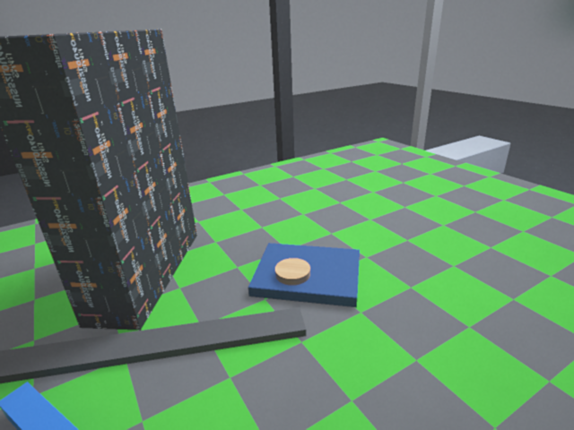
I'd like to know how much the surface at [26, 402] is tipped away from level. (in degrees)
0 degrees.

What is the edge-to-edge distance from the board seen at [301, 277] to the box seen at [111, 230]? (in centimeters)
7.8 centimetres.

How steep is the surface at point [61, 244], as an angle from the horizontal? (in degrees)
90 degrees.

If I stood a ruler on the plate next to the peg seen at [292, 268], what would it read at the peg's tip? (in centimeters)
0.7 centimetres.

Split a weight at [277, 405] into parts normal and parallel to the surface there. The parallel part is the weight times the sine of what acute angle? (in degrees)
0 degrees.

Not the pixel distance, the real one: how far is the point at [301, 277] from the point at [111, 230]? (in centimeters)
15.4 centimetres.

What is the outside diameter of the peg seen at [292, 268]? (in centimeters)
3.1 centimetres.

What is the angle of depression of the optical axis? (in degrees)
27 degrees.

